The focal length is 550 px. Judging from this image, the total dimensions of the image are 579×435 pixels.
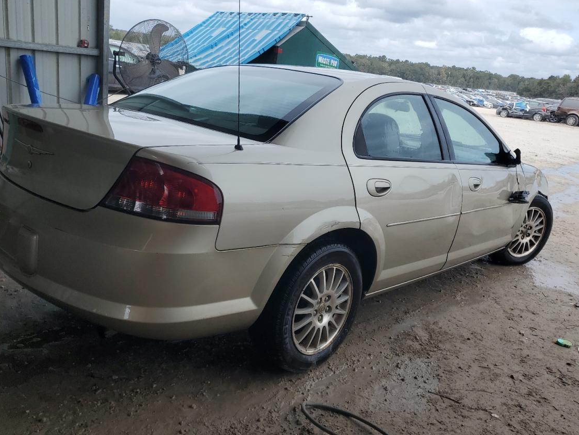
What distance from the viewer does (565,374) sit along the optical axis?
10.8ft

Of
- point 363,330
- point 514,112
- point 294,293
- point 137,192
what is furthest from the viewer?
point 514,112

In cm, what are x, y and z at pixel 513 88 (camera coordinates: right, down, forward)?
(2091, -1208, 5260)

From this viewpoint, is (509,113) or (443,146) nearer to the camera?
(443,146)

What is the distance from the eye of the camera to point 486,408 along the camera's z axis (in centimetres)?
283

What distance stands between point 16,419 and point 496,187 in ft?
11.0

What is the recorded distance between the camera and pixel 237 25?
17.1 meters

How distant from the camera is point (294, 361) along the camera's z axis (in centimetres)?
279

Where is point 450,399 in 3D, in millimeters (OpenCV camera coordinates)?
(824, 932, 2867)

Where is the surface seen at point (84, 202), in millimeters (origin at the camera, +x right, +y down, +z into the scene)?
(-823, -60, 2208)

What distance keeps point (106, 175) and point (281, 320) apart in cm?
104

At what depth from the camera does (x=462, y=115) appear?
4.00m

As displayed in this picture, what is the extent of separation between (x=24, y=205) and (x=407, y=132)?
7.13ft

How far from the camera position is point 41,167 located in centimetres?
237

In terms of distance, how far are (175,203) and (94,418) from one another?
40.5 inches

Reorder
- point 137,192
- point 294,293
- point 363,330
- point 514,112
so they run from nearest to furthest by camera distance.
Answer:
point 137,192
point 294,293
point 363,330
point 514,112

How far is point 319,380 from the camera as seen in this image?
2.90 metres

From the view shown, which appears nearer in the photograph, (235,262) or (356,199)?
(235,262)

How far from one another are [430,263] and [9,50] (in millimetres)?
5609

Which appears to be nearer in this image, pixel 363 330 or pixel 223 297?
pixel 223 297

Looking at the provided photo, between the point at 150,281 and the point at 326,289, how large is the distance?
1042 mm

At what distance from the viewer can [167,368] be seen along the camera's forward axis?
281 centimetres

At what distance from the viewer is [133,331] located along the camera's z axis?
2214mm
